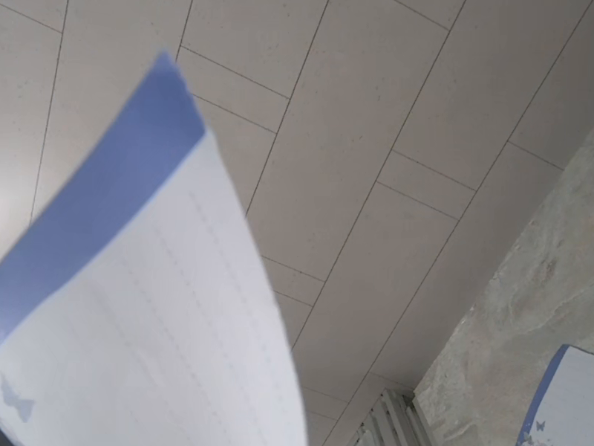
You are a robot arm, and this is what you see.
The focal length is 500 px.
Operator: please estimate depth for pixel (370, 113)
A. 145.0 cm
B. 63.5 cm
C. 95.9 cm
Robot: B. 63.5 cm
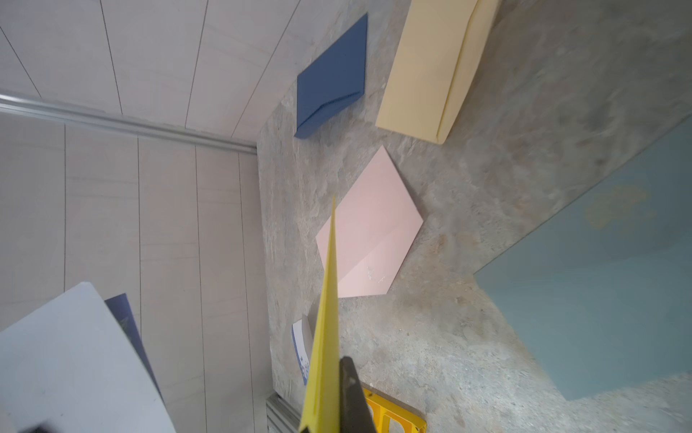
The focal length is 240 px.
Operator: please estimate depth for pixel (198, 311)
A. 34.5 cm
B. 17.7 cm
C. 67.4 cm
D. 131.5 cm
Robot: C. 67.4 cm
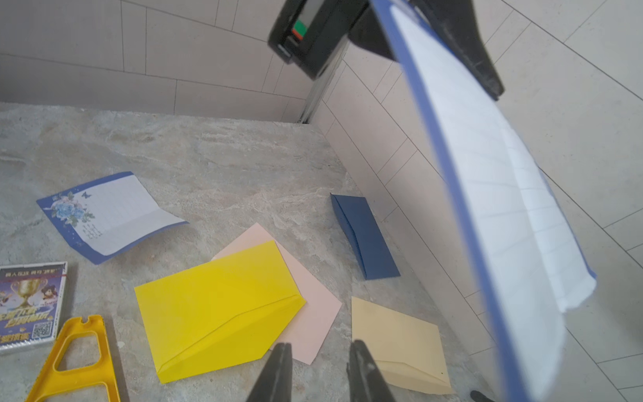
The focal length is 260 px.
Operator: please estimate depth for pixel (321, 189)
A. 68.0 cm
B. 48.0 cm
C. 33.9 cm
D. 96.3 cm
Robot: A. 68.0 cm
